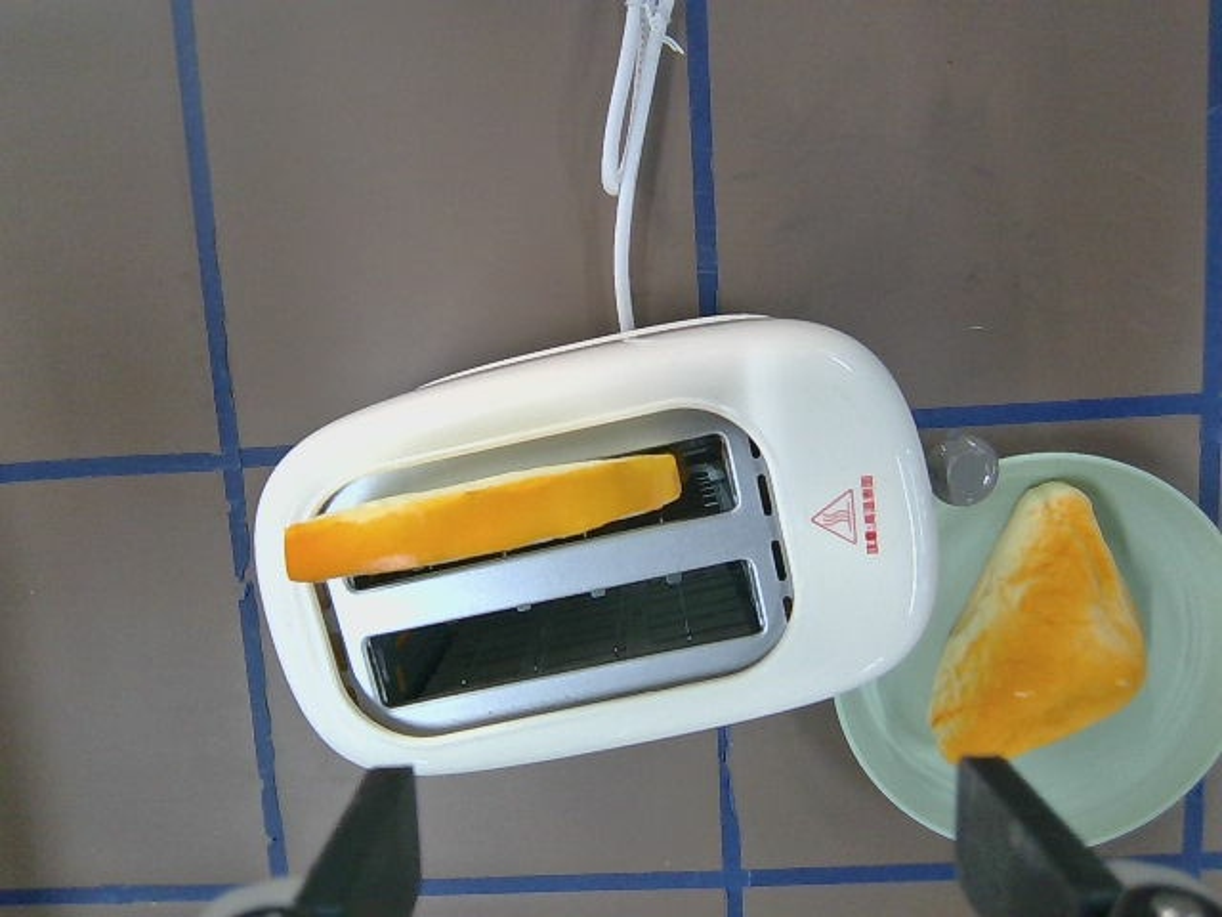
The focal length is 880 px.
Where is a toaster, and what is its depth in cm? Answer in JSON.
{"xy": [749, 600], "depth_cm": 30.2}
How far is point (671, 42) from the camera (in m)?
0.41
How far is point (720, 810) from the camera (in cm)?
46.4
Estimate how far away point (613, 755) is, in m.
0.46
